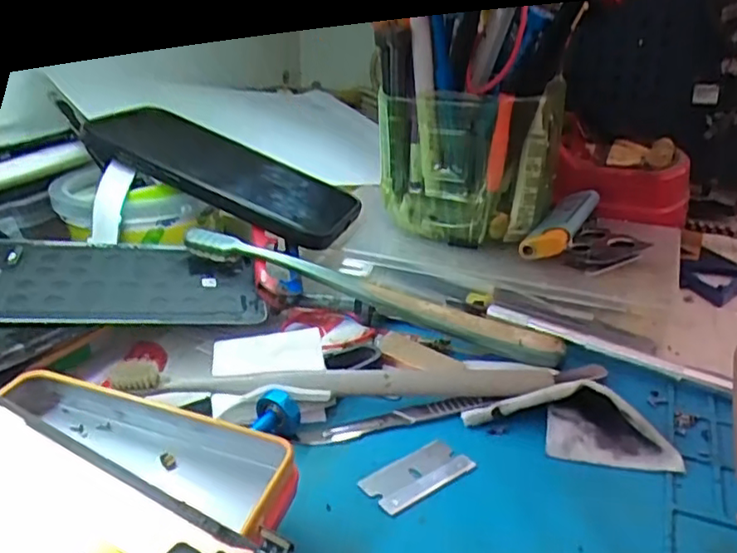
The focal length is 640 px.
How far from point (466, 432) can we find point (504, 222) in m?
0.126

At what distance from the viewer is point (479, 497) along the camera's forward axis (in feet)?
0.704

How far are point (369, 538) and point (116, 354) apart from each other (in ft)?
0.524

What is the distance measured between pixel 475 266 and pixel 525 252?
0.026 meters

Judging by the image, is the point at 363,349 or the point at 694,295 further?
the point at 694,295

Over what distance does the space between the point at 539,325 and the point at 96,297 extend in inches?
7.72

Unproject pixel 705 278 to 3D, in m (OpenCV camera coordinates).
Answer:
(0.190, 0.001, 0.362)

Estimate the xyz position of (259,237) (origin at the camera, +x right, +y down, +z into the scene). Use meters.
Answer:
(-0.055, -0.020, 0.324)

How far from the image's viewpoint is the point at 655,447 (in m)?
0.231

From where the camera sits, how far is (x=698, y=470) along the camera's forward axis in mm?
225

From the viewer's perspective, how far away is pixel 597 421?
24.1cm

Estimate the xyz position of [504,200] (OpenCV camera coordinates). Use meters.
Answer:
(0.070, -0.039, 0.330)

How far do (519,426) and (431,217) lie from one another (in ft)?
0.438

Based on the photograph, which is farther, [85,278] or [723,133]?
[723,133]

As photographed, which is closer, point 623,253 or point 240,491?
point 240,491

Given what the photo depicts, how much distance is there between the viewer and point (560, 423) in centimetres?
24.1

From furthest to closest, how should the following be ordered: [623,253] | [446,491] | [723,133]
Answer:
[723,133] > [623,253] > [446,491]

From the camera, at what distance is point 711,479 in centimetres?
22.0

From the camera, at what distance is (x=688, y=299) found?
34.6cm

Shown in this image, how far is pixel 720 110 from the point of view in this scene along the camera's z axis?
0.414 metres

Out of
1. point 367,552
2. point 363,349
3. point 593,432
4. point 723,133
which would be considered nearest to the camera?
point 367,552

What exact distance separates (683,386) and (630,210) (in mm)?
134

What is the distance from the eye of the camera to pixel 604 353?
282 millimetres
